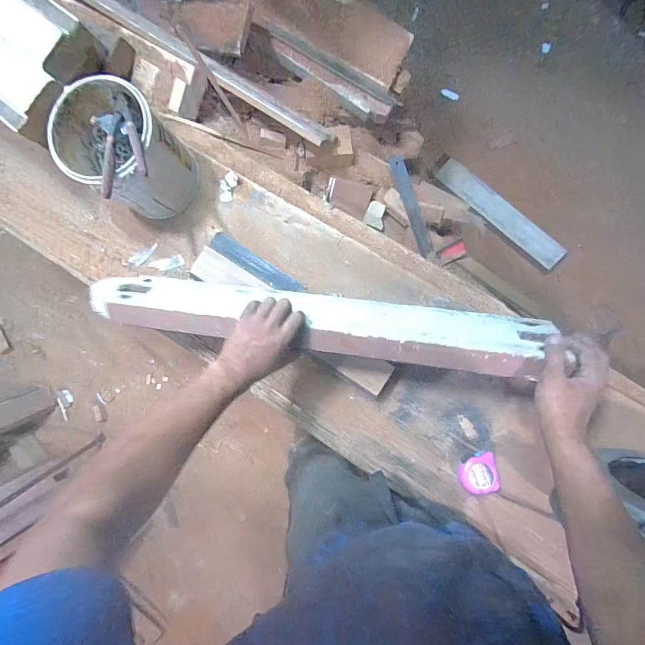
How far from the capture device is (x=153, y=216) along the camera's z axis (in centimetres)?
73.4

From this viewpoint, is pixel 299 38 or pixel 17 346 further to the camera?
pixel 17 346

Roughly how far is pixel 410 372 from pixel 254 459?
897 millimetres

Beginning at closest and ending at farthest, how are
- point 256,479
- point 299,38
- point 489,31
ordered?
point 299,38 < point 256,479 < point 489,31

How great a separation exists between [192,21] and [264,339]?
880mm

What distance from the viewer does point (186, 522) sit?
139.6cm

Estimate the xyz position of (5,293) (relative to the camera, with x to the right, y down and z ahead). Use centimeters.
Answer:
(-127.8, -11.9, 145.2)

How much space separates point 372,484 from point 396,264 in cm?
40.8

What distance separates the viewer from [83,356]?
4.709 feet

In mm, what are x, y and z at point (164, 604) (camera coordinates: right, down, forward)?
(-594, 1060, 1352)

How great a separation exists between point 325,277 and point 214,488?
106.8cm

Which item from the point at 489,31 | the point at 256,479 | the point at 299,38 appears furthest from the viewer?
the point at 489,31

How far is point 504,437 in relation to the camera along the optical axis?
670 millimetres

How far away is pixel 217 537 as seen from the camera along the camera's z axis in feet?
4.542

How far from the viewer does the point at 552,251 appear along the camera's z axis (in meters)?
1.418

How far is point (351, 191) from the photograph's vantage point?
912 mm

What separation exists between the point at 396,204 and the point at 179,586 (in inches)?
61.47

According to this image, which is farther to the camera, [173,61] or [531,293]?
[531,293]

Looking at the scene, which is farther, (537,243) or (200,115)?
(537,243)

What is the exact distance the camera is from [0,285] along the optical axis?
4.750 ft

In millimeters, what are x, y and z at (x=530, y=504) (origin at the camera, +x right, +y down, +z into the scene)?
(372, 325, 644)

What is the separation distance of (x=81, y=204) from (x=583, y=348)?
0.990 m

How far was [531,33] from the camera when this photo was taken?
1530 millimetres
